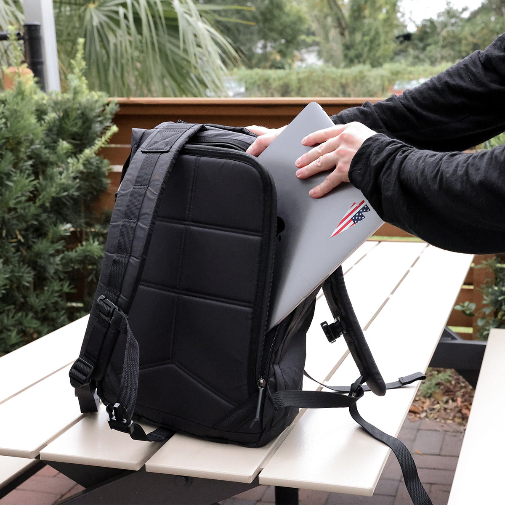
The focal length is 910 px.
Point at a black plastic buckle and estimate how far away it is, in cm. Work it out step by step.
Position in the image: (119, 418)
Opposite edges: (109, 403), (130, 434)
Apparent span = sqrt((130 - 109)^2 + (434 - 403)^2) = 37 px
Actual span ≈ 5.2 cm
Depth = focal length * actual span / apparent span = 910 * 5.2 / 37 = 127.9 cm
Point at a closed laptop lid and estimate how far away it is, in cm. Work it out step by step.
Position in the image: (310, 219)
Opposite edges: (298, 304), (312, 102)
Apparent span = sqrt((312 - 298)^2 + (304 - 102)^2) = 202 px
Actual span ≈ 29.3 cm
Depth = focal length * actual span / apparent span = 910 * 29.3 / 202 = 132.0 cm
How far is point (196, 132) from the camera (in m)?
1.368
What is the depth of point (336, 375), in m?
1.590
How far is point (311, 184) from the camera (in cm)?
133.3
